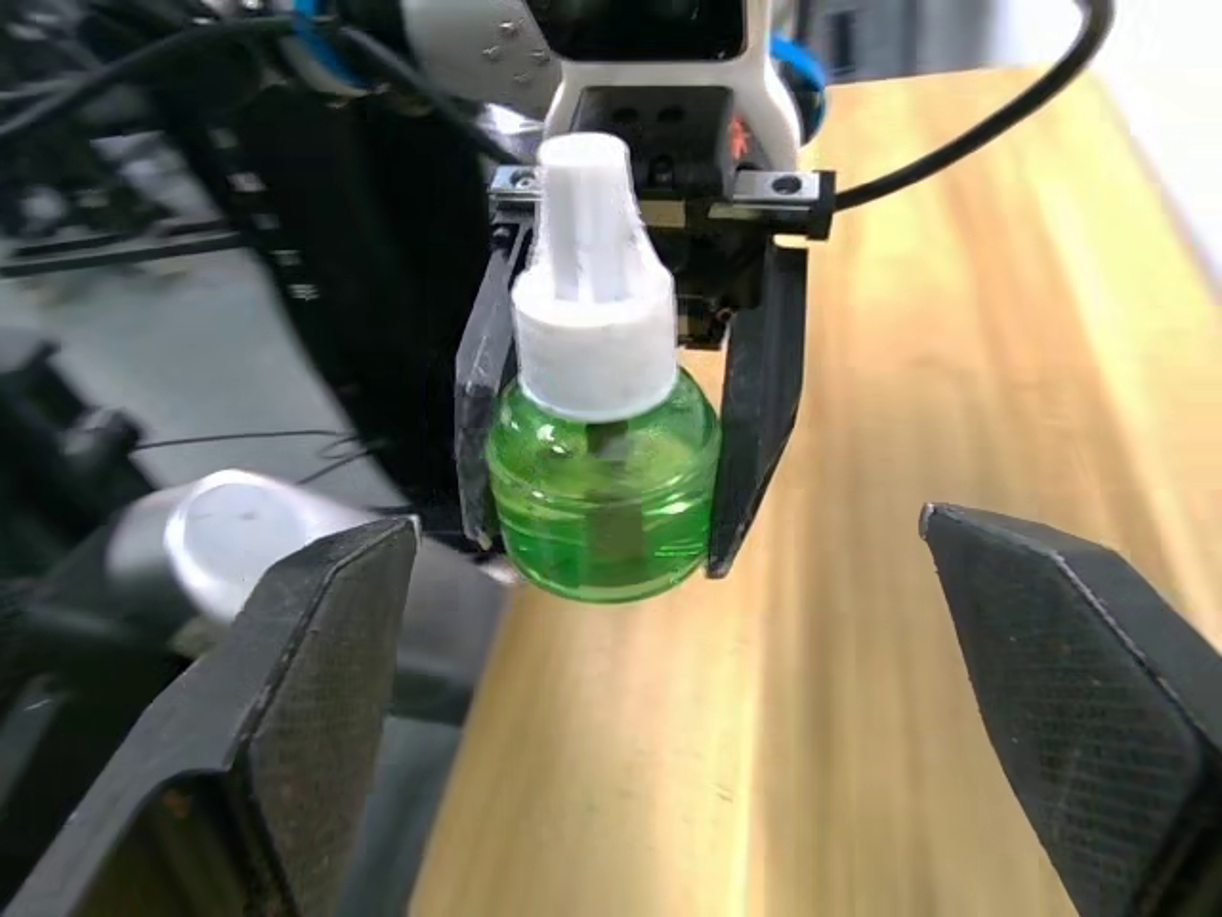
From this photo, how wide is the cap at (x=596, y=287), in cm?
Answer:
2.3 centimeters.
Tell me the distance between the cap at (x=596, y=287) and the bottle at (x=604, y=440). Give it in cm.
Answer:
2.5 centimeters.
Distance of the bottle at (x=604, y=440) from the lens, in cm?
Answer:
11.8 centimeters.
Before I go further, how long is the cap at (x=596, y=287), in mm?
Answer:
41 millimeters.
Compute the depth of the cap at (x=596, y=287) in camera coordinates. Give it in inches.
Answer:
4.1 inches.
